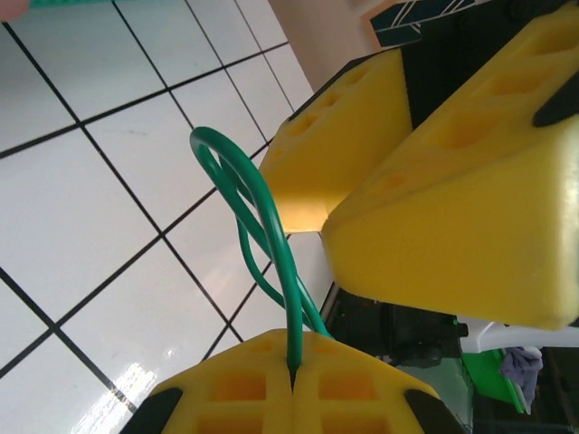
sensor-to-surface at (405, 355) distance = 37 centimetres
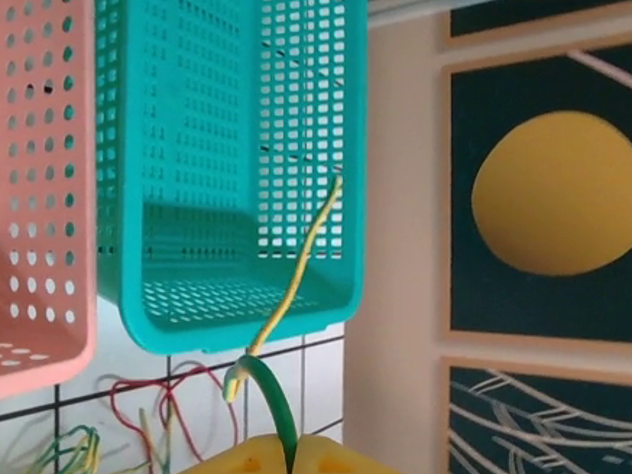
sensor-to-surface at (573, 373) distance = 62 centimetres
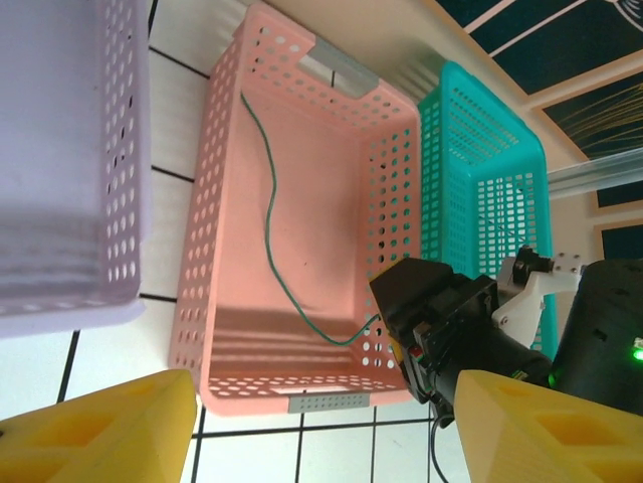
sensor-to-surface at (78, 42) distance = 29 centimetres
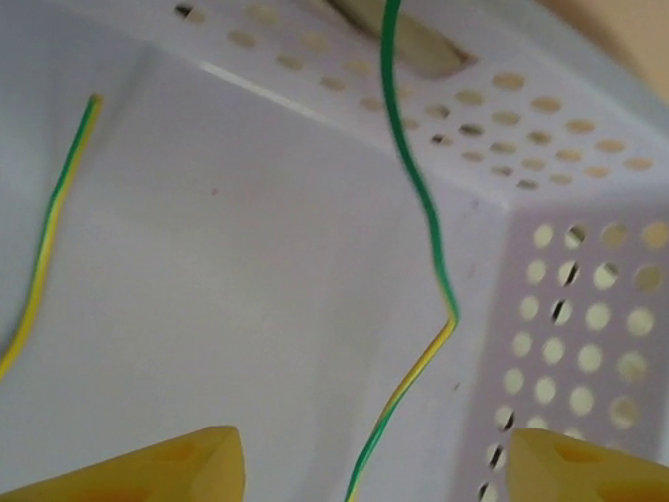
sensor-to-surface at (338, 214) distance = 19 centimetres
